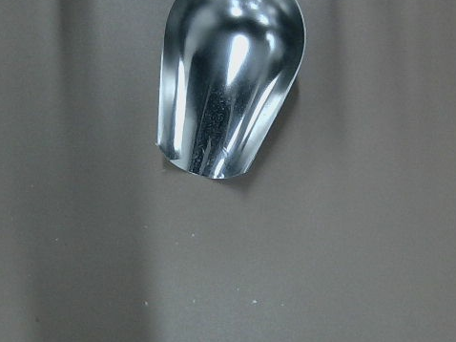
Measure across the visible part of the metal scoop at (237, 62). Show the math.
True span ≈ 9.5 cm
Edges: (162, 52), (297, 70)
Apparent span = √((297 − 162)² + (70 − 52)²) = 136 px
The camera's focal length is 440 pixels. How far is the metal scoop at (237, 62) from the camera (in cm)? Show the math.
Distance from the camera = focal length × true span ÷ apparent span = 440 × 9.5 ÷ 136 = 30.7 cm
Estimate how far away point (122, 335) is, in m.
0.331
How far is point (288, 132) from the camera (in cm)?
34.1
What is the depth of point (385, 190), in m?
0.345
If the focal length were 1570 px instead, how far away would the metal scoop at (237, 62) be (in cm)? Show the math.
Distance from the camera = focal length × true span ÷ apparent span = 1570 × 9.5 ÷ 136 = 109.7 cm
